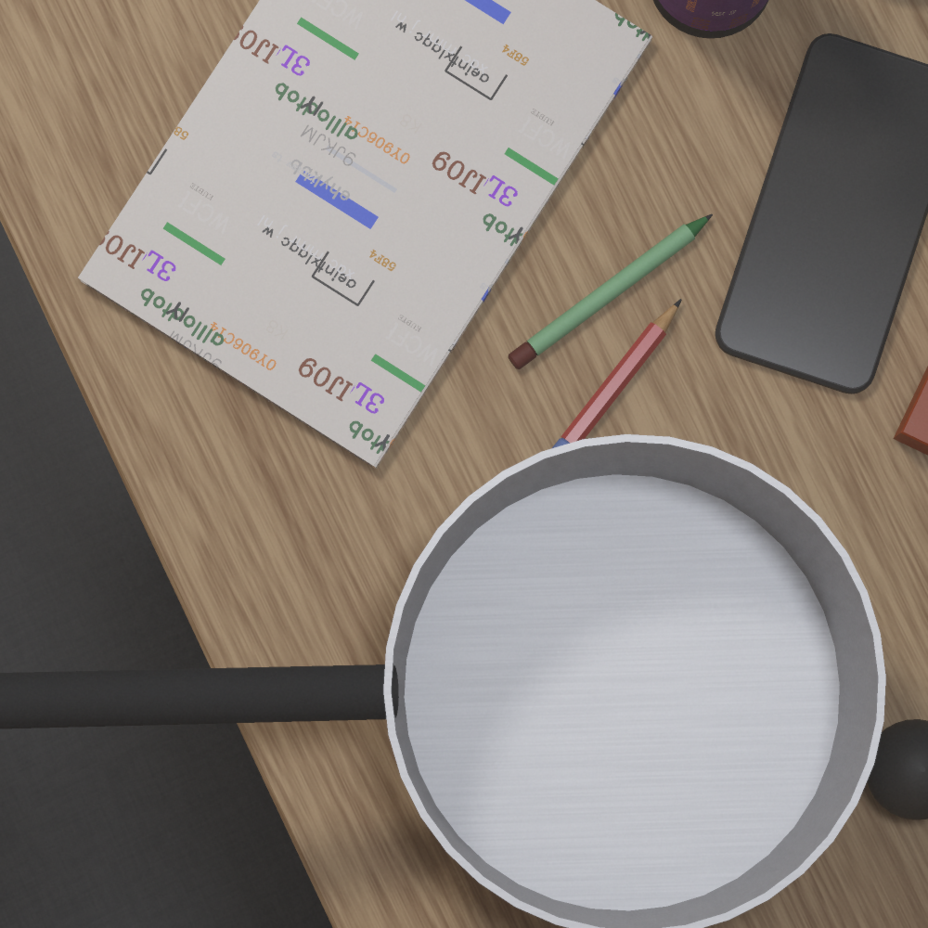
**The pen at [606, 292] and the spot at [145, 823]: distance?**
83 centimetres.

**How far is the pot at [591, 686] from where the picture was taken?**
141 centimetres.

**What's the camera's distance to the book at [359, 193]?**
143 centimetres.

**Determine whether the pen at [606, 292] is positioned at a distance of less than 100 centimetres from the camera. (yes/no)**
No.

